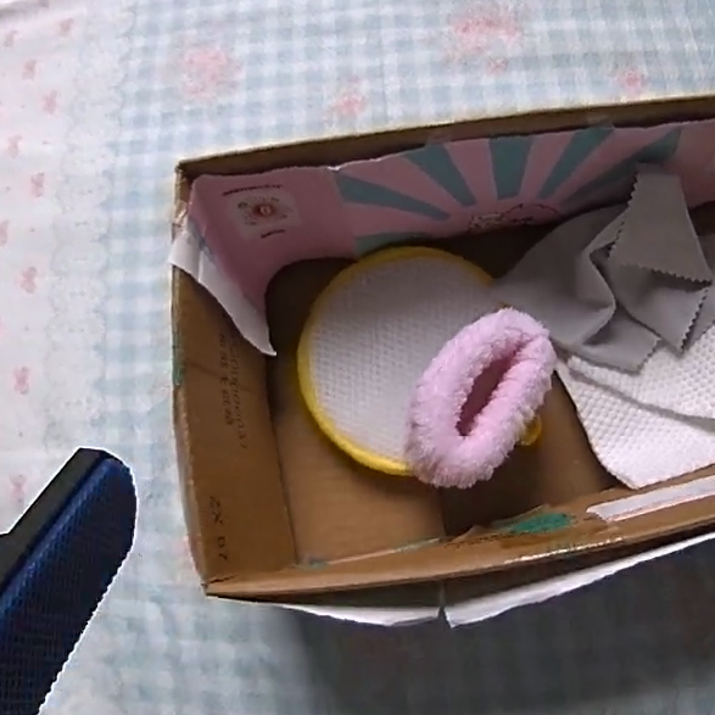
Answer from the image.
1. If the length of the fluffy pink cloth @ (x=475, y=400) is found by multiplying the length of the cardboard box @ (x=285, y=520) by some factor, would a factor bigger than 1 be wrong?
yes
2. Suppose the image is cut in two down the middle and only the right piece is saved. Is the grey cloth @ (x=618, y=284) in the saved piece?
yes
